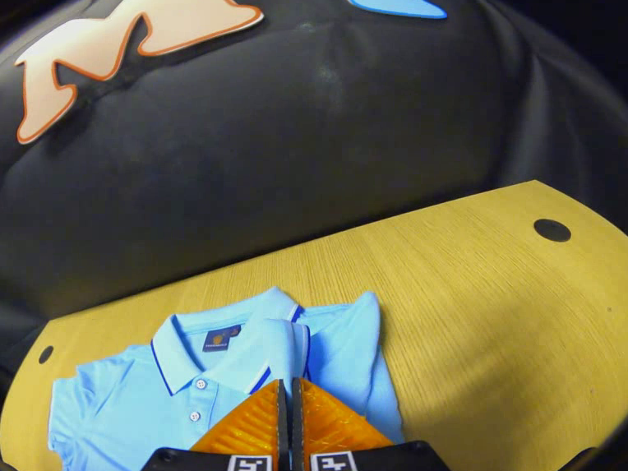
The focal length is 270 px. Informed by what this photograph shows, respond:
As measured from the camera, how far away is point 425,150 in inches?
12.57

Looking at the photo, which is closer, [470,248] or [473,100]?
[470,248]

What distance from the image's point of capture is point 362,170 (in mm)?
321

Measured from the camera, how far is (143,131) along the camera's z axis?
233mm

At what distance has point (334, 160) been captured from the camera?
30.7cm

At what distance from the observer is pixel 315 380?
0.514 ft

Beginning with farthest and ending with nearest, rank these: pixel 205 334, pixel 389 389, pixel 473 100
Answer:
pixel 473 100 → pixel 205 334 → pixel 389 389

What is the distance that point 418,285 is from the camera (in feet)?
0.768

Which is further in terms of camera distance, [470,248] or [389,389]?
[470,248]

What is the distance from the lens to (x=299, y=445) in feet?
0.212

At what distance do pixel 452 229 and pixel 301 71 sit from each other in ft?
0.908

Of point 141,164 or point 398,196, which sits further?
point 398,196

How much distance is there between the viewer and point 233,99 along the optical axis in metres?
0.243

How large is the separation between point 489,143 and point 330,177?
0.283m

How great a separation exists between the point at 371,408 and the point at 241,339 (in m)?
0.140

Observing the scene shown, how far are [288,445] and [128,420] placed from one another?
0.209 meters

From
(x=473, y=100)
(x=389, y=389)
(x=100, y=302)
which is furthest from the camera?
(x=100, y=302)

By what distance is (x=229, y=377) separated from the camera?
0.178 metres

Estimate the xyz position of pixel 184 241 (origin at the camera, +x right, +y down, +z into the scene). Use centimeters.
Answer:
(-17.4, 0.5, 32.4)

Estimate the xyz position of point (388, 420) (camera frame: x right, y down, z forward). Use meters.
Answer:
(0.051, 0.128, 0.121)

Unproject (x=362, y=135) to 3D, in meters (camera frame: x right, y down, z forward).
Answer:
(0.061, -0.139, 0.295)

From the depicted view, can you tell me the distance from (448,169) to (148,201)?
1.358ft

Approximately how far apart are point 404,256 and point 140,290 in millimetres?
400
